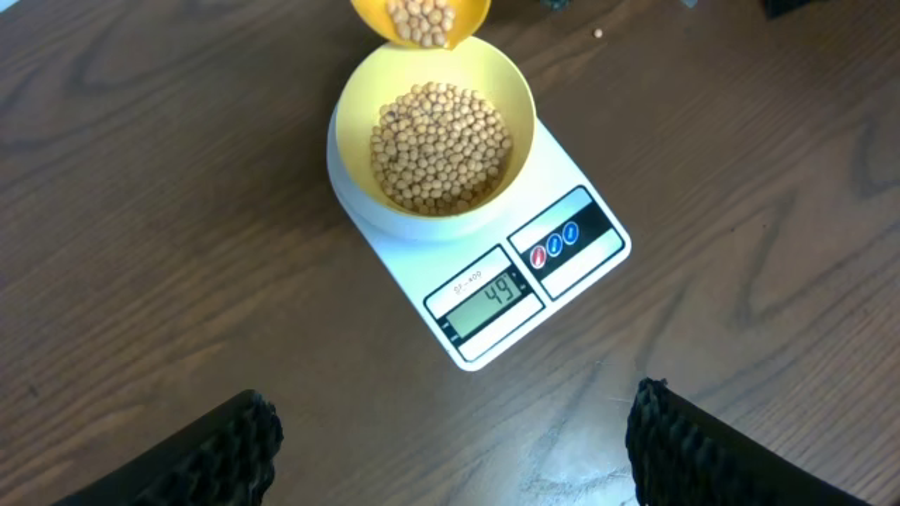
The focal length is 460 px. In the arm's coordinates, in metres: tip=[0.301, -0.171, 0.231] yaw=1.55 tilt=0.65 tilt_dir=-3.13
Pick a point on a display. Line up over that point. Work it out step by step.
Display: pixel (492, 300)
Going straight down, the gripper lands at: (456, 366)
Offset right in the picture ≈ 0.024 m
Offset up in the picture ≈ 0.045 m
Picture right, in the arm's axes = (cos(yaw), sin(yaw)) = (cos(1.55), sin(1.55)) = (0.021, 1.000)
Picture up, in the arm's axes = (-sin(yaw), cos(yaw)) = (-1.000, 0.021)
Move = offset right × picture right + offset up × picture up = 0.024 × (0.021, 1.000) + 0.045 × (-1.000, 0.021) = (-0.044, 0.025) m
Target = tip + move = (0.301, -0.171) + (-0.044, 0.025) = (0.257, -0.146) m
Length of the move = √((-0.044)² + 0.025²) = 0.051 m
Lined up already (within 0.02 m)? 0.051 ≥ 0.02, so no
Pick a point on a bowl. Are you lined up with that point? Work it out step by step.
Bowl: pixel (473, 68)
Going straight down, the gripper lands at: (456, 366)
Offset right in the picture ≈ 0.009 m
Offset up in the picture ≈ 0.190 m
Picture right, in the arm's axes = (cos(yaw), sin(yaw)) = (cos(1.55), sin(1.55)) = (0.021, 1.000)
Picture up, in the arm's axes = (-sin(yaw), cos(yaw)) = (-1.000, 0.021)
Move = offset right × picture right + offset up × picture up = 0.009 × (0.021, 1.000) + 0.190 × (-1.000, 0.021) = (-0.190, 0.013) m
Target = tip + move = (0.301, -0.171) + (-0.190, 0.013) = (0.111, -0.158) m
Length of the move = √((-0.190)² + 0.013²) = 0.190 m
Lined up (within 0.02 m)? 0.190 ≥ 0.02, so no
